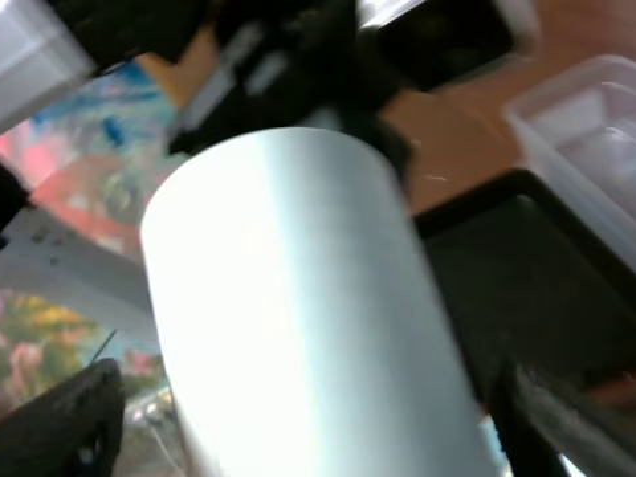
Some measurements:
How far must I translate sideways so my jaws align with the bowl at (x=293, y=305), in cm? Tell me briefly. Answer: Roughly 0.1 centimeters left.
How big a vertical shift, in the end effector's frame, aims the gripper at the bowl at (x=293, y=305), in cm? Tell me briefly. Answer: Should be 2.6 centimeters up.
